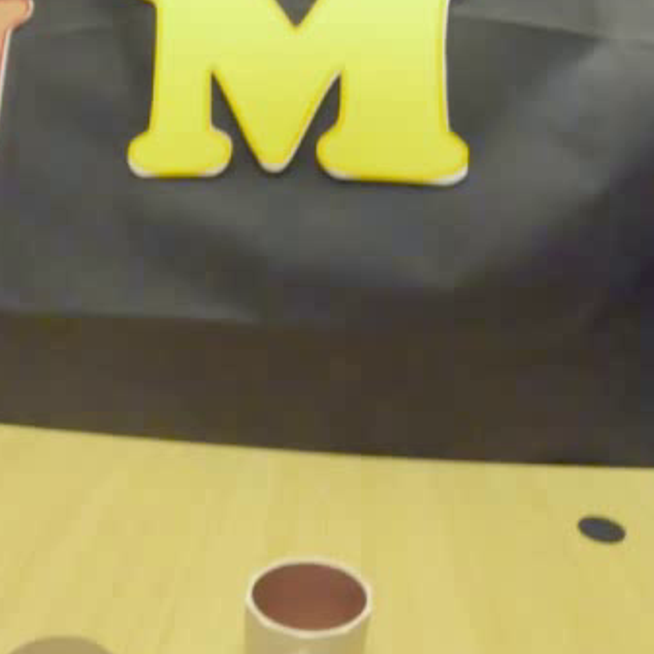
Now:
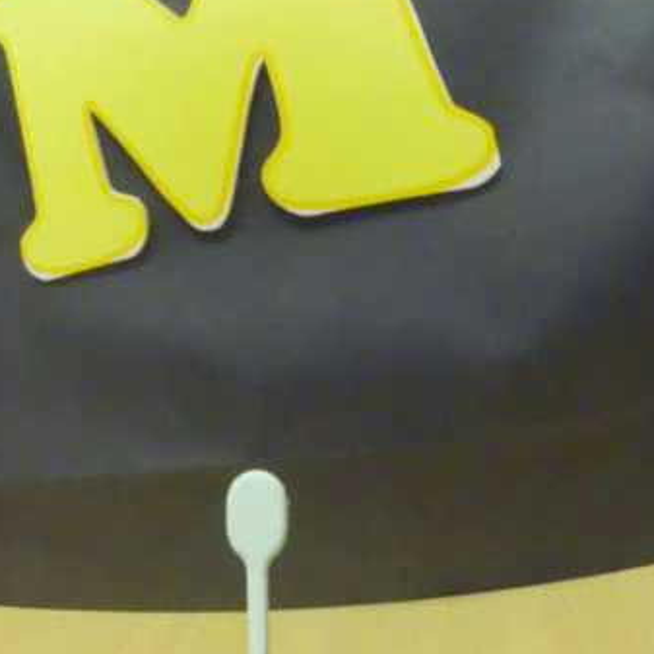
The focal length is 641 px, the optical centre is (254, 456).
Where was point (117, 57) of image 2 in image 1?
[242, 41]
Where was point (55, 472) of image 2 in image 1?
[102, 315]
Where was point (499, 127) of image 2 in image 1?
[473, 150]
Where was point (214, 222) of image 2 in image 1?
[277, 166]
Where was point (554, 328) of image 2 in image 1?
[472, 280]
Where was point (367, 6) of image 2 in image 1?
[419, 55]
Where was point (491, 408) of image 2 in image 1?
[420, 322]
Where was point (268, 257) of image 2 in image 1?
[306, 196]
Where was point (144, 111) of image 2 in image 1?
[250, 82]
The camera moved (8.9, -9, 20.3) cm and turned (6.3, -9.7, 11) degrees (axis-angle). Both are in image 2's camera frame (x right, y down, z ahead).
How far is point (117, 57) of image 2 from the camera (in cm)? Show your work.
In image 1: (242, 41)
Lens distortion: too large to triangulate
Estimated depth ≈ 36.3 cm
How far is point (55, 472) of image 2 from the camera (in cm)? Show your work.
In image 1: (102, 315)
Lens distortion: too large to triangulate
Estimated depth ≈ 50.5 cm
